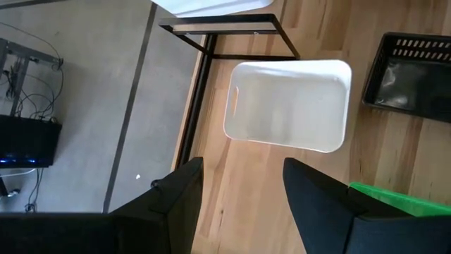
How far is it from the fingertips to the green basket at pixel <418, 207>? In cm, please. Around 33.7 centimeters.
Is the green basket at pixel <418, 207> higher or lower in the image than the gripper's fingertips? Lower.
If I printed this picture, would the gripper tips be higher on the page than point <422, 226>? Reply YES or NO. YES.
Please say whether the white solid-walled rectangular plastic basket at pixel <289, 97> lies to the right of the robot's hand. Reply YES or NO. YES.
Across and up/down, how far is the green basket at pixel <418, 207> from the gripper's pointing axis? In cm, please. 25.4 centimeters to the right / 15.3 centimeters down.
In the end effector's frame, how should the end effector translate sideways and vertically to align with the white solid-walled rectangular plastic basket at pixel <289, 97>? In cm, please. 10.9 centimeters to the right / 3.9 centimeters down.
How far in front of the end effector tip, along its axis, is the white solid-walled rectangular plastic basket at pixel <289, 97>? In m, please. Around 0.341 meters.
